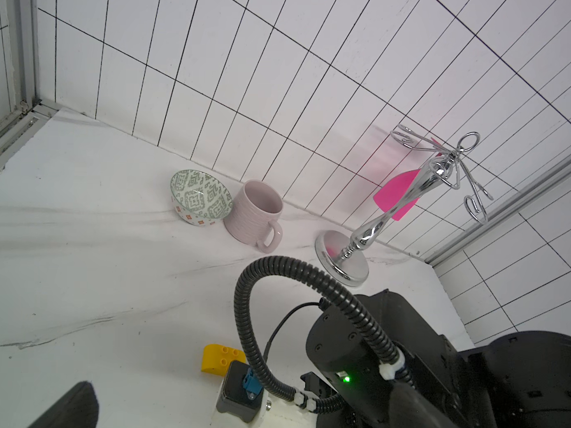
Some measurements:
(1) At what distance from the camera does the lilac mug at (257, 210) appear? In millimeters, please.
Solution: I'd say 496 millimeters.
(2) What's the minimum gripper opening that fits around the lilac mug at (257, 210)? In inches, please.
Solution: It's about 3.8 inches across.
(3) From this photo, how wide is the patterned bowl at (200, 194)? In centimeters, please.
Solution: I'd estimate 11.2 centimeters.
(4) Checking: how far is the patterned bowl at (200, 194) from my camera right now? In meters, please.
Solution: It's roughly 0.529 meters from the lens.
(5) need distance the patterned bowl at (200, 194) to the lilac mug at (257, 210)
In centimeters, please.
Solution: Close to 11.8 centimeters.
